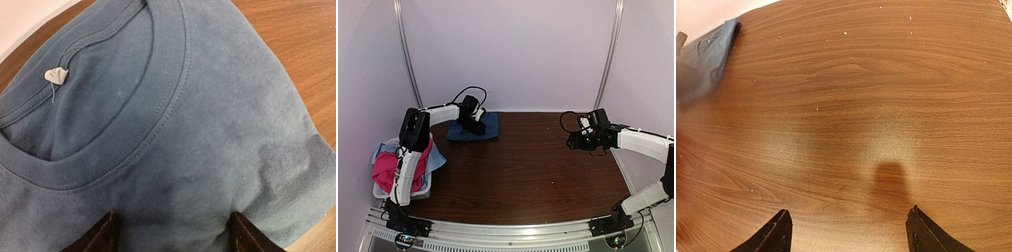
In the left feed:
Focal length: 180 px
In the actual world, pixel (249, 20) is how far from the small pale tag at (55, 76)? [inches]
6.0 inches.
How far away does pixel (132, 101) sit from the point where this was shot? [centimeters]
9.8 centimeters.
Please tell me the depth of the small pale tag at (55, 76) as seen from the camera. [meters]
0.097 meters.
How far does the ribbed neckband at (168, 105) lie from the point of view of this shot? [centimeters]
9.6 centimeters.
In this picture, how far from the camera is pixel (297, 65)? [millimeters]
111 millimeters.
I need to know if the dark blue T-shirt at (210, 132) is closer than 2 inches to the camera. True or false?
False.
